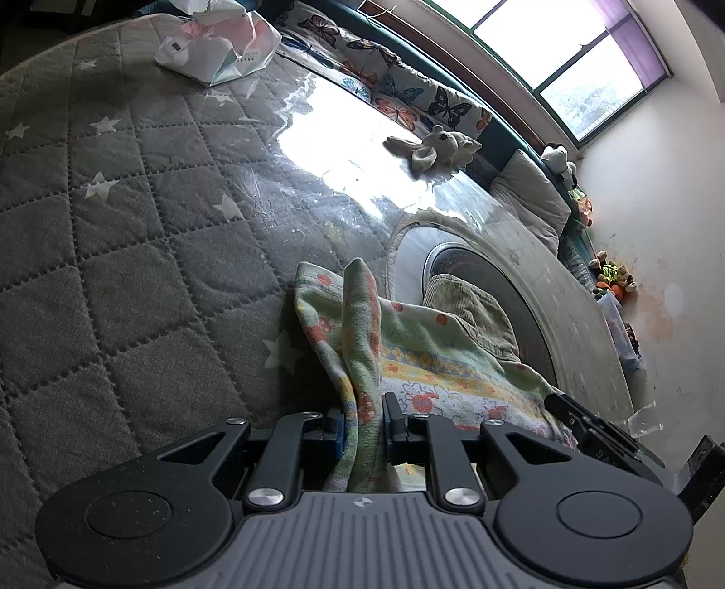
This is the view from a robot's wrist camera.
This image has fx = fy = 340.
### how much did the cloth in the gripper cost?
can't tell from the photo

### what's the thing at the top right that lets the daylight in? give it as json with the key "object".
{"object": "window"}

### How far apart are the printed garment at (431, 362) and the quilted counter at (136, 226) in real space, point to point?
7.7 inches.

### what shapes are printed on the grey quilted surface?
it has small pale stars scattered over it.

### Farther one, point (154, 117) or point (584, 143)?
Point (584, 143).

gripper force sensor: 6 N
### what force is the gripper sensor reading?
the gripper force sensor reads 6 N.

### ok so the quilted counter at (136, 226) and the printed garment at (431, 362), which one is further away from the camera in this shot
The printed garment.

